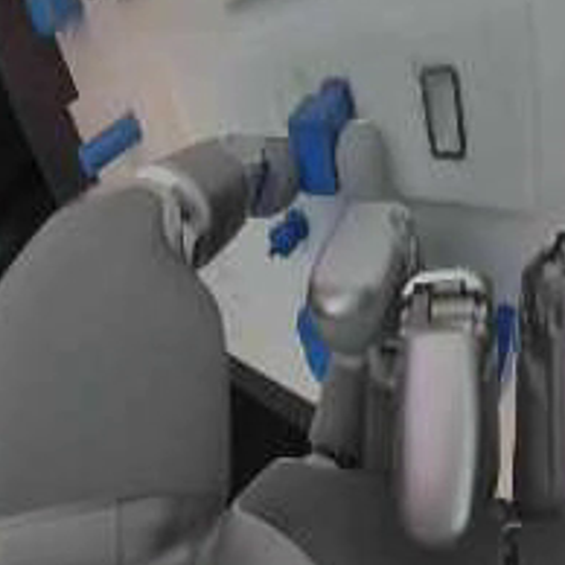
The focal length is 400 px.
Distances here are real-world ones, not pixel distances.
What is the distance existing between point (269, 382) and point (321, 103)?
24.7 cm

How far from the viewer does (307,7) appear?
12.1 cm

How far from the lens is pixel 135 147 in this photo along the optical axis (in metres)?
0.243

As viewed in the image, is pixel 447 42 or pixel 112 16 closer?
pixel 447 42

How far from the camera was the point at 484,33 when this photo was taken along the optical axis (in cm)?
8.8

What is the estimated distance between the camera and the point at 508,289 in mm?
129

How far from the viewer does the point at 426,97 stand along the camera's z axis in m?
0.108

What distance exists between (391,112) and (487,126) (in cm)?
3.1

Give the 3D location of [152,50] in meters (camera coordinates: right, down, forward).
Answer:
(-0.070, -0.098, 0.191)

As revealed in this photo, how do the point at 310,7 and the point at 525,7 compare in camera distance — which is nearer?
the point at 525,7

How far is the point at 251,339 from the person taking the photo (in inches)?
11.89

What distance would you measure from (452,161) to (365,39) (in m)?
0.041

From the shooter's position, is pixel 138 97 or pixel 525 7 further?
pixel 138 97

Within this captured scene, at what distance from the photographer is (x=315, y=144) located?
0.118 meters

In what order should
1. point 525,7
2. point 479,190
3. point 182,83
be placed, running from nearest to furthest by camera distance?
1. point 525,7
2. point 479,190
3. point 182,83

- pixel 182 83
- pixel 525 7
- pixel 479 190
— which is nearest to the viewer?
pixel 525 7

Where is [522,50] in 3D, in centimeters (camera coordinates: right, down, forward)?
(6.3, -4.7, 8.5)

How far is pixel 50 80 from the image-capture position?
31.8 centimetres

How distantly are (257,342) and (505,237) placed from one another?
0.680 ft

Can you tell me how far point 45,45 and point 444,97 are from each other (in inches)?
13.59

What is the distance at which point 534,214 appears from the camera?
0.107 meters

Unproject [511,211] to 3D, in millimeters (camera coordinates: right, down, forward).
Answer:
(71, -17, 111)

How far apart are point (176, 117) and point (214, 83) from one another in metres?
0.042
